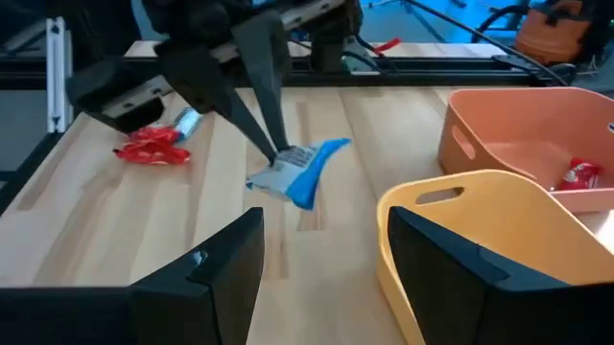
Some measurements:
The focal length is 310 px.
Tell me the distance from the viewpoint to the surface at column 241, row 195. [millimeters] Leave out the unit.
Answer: 334
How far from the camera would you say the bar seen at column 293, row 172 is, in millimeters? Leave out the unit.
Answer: 130
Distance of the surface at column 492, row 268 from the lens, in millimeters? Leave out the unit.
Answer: 64
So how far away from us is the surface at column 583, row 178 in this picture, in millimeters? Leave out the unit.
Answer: 346
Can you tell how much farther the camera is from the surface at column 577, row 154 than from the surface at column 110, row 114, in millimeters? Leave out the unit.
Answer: 192
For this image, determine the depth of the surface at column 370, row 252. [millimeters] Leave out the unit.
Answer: 290
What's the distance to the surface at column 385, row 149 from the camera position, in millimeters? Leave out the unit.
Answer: 403
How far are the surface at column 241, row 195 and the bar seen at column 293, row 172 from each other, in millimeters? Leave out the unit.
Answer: 215
